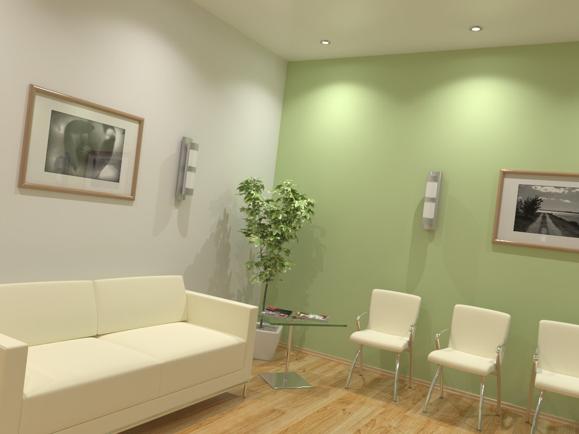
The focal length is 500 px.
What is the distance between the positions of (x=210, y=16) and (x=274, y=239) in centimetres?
227

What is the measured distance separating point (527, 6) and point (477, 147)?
52.8 inches

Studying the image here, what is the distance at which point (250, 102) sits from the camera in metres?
5.46

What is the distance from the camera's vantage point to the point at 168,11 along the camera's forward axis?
171 inches

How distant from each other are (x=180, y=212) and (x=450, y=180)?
2646 millimetres

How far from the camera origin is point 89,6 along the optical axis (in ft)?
12.1

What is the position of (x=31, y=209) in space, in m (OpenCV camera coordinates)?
(-1.78, -0.05, 3.46)

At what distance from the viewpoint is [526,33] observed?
14.5ft

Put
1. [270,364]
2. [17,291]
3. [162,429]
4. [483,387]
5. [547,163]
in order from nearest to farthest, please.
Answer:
[17,291] → [162,429] → [483,387] → [547,163] → [270,364]

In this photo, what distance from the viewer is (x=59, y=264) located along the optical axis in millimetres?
3682

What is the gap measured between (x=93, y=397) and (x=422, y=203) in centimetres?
354

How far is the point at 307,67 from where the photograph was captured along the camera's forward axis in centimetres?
587

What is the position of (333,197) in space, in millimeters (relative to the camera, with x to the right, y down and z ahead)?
(488, -217, 5587)

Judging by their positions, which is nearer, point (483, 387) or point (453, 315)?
point (483, 387)

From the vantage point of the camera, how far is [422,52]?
5.17 meters

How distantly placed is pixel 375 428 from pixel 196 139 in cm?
298

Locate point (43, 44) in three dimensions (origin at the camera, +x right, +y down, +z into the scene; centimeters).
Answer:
(-167, -117, 341)

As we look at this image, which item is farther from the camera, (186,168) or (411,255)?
(411,255)

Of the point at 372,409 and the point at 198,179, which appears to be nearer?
the point at 372,409

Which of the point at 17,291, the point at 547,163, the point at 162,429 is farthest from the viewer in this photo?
the point at 547,163

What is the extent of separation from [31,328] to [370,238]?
335 cm

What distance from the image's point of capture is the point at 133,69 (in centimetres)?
408

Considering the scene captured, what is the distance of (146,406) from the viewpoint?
123 inches
